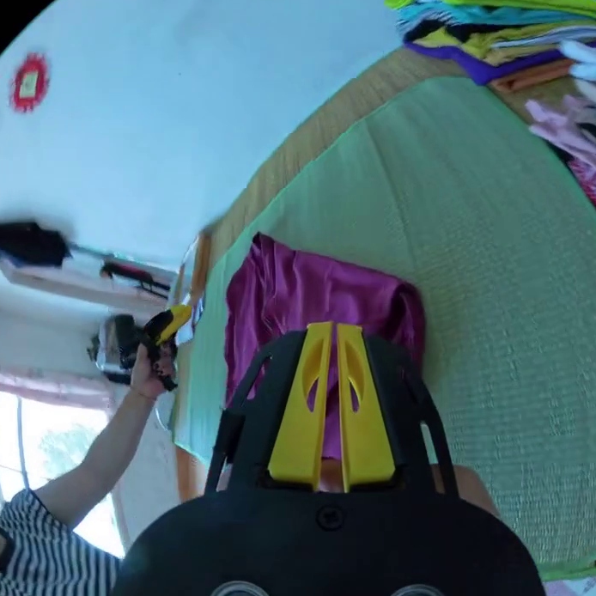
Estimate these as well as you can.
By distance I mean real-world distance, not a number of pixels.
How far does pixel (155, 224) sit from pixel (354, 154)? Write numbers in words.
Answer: One thousand four hundred thirteen millimetres
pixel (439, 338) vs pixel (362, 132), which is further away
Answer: Pixel (362, 132)
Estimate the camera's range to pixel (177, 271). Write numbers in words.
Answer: Two thousand sixteen millimetres
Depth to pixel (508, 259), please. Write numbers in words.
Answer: Two hundred twenty-six millimetres
